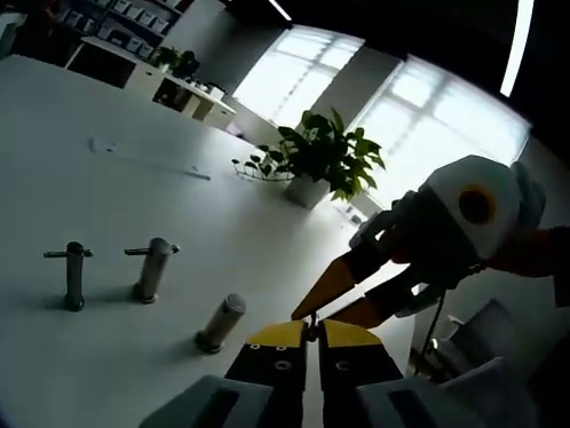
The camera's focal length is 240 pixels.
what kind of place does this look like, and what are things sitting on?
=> it looks like an indoor office or lab, with things sitting on a smooth, pale tabletop.
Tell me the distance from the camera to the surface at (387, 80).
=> 239.6 cm
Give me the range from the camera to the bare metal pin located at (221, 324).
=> 17.8 cm
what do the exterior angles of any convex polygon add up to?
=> they always add up to 360 degrees, taking one at each corner.
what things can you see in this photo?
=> there are three metal pins, a potted plant, gripper jaws with yellow tips, another robot gripper, and some windows with shelves in the background.
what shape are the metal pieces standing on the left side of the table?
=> they're cylindrical, with a wider rim at the bottom.
